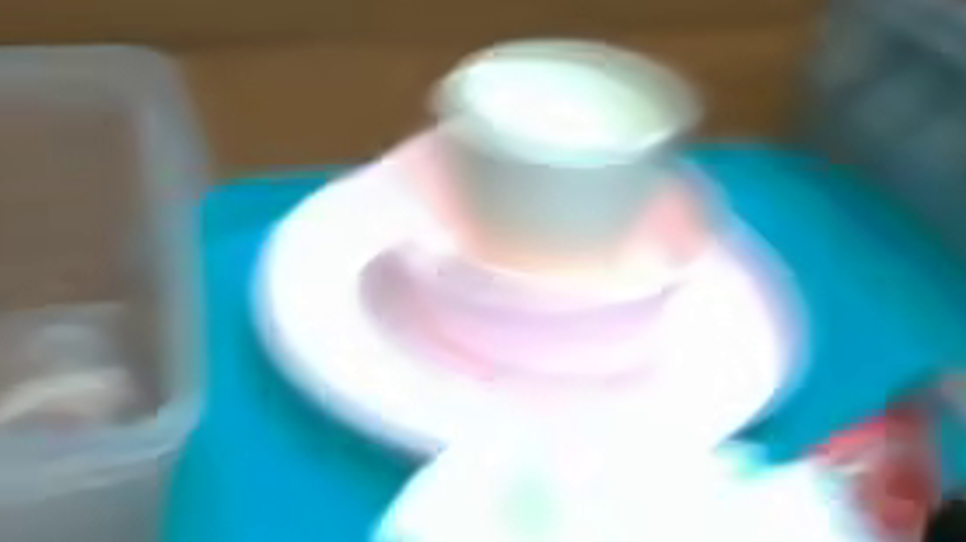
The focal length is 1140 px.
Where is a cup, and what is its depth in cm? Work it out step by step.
Location: (565, 110)
Edges: (439, 157), (673, 157)
Apparent size = 673 - 439 = 234 px
True size ≈ 7.6 cm
Depth = focal length × true size / apparent size = 1140 × 7.6 / 234 = 37.0 cm
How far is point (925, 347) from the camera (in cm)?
42.1
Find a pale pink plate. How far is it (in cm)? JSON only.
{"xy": [425, 396], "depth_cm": 35.9}
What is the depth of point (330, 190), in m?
0.450
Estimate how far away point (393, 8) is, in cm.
64.7
